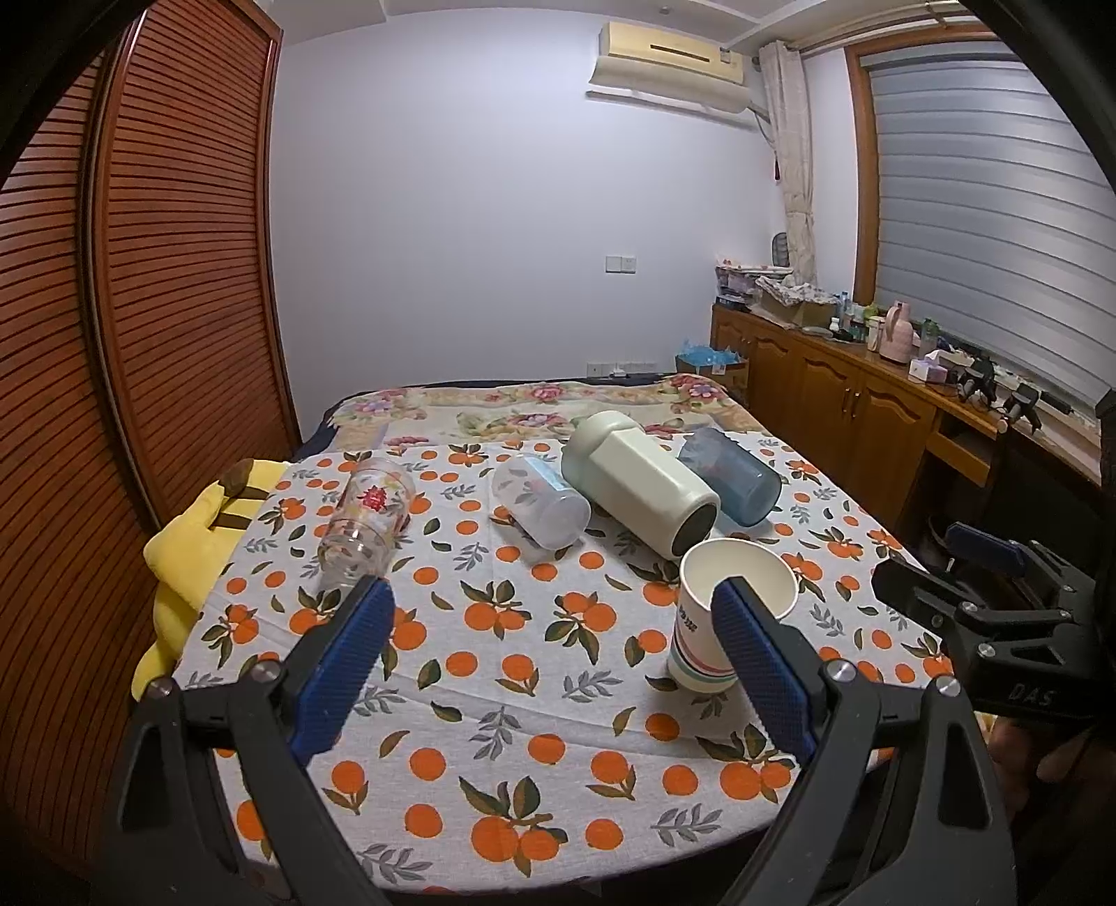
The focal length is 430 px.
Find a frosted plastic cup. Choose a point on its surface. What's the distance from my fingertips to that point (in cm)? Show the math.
Where the fingertips would meet: at (554, 574), depth ≈ 13.1 cm
Frosted plastic cup: at (529, 486), depth ≈ 36.1 cm
Forward = object depth - fingertip depth = 36.1 - 13.1 = 23.0 cm
Right of the fingertips ≈ -2.2 cm
Down from the fingertips ≈ -1.5 cm
Straight-line distance = √(forward² + right² + down²) = √(23.0² + (-2.2)² + (-1.5)²) = 23.2 cm
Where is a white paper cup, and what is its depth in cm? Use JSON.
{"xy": [699, 665], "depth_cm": 21.9}
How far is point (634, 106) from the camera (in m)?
1.701
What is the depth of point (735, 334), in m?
2.139
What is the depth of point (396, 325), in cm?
208.7
